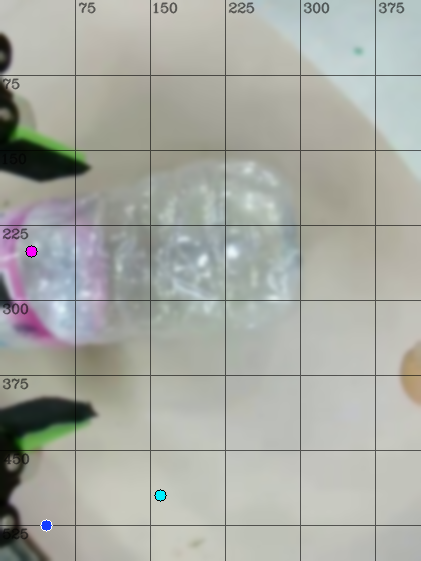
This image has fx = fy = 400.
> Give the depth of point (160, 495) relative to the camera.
16.7 cm
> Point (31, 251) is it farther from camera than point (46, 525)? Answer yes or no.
No
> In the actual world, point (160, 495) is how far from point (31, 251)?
12.4 cm
